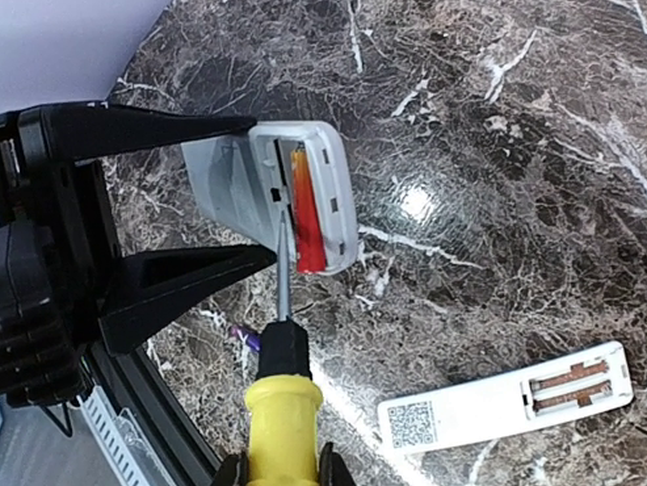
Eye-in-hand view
**Question:** Of the point at (187, 359) and the point at (436, 317), which is a longer way from the camera?
a. the point at (187, 359)
b. the point at (436, 317)
**Answer:** a. the point at (187, 359)

**Question:** Check whether the distance from the camera to the point at (500, 481) exceeds 40cm.
a. Yes
b. No
**Answer:** b. No

**Question:** What distance is the point at (356, 147) from the camera at?
a. 7.5cm
b. 33.6cm
c. 15.9cm
d. 71.0cm
**Answer:** b. 33.6cm

**Question:** When you look at this photo, can you tell me which of the two, the point at (106, 83) or the point at (147, 469), is positioned farther away from the camera that took it?
a. the point at (147, 469)
b. the point at (106, 83)
**Answer:** b. the point at (106, 83)

